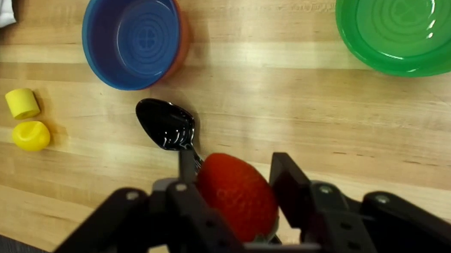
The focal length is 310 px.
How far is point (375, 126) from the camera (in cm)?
30.4
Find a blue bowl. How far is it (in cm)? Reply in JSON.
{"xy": [131, 22], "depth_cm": 37.2}
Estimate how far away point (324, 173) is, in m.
0.33
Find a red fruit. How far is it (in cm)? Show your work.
Pixel: (234, 189)
Endpoints: (206, 158), (271, 231)
Span in the image = sqrt((271 - 206)^2 + (231 - 158)^2) = 98 px
Actual span: about 4.9 cm
Distance from the camera = focal length * actual span / span in the image = 310 * 4.9 / 98 = 15.5 cm
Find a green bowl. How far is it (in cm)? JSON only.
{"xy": [395, 17], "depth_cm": 28.1}
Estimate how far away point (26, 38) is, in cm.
47.2
